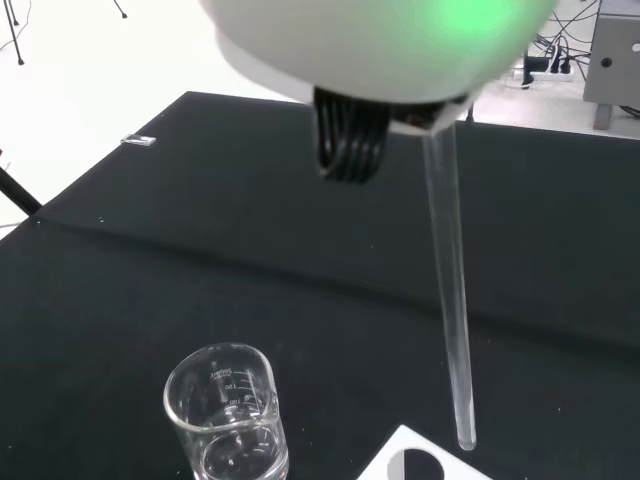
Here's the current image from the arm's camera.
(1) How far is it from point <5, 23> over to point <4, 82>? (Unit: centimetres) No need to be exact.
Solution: 71
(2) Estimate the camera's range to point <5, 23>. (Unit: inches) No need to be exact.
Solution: 132
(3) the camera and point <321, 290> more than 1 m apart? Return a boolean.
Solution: false
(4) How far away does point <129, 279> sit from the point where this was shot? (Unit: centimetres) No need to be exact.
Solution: 61
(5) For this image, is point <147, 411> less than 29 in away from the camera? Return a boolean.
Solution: true
